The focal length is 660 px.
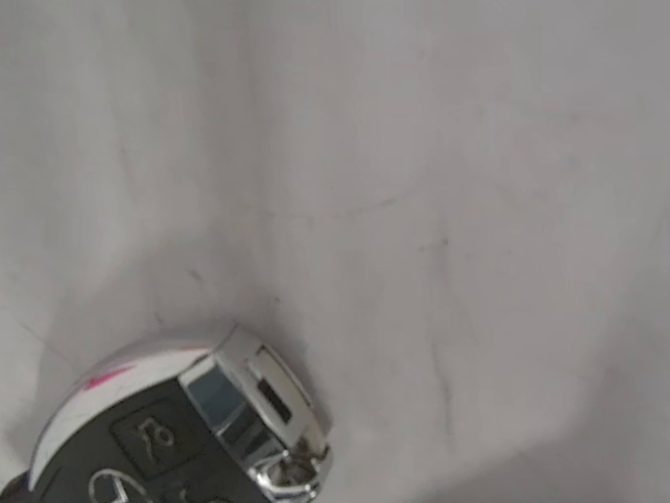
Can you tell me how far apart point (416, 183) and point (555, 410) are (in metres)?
0.035

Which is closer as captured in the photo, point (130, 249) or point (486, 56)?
point (486, 56)

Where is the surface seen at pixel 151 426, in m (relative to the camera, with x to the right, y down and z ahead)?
(-0.028, 0.025, 0.097)

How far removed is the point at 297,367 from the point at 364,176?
31mm

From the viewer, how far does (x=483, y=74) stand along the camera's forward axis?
78 millimetres

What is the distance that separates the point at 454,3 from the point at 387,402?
51 mm

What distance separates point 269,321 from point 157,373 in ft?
0.059

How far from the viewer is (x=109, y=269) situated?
10.7 centimetres

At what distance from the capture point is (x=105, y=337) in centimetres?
11.3

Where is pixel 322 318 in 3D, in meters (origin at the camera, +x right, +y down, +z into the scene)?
(-0.002, 0.010, 0.097)

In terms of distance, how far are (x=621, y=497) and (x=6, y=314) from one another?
10.7cm

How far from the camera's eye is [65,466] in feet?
0.351

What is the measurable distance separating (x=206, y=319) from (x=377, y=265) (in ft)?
0.100

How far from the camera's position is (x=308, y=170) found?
0.090m

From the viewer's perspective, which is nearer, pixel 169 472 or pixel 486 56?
pixel 486 56

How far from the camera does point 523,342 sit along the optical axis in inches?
3.45

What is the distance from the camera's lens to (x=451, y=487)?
0.100 m

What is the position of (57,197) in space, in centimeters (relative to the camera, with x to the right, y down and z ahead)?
(-4.3, -0.7, 10.5)

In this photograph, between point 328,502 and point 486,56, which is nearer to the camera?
point 486,56

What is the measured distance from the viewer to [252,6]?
0.085 m

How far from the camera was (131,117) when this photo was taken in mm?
96
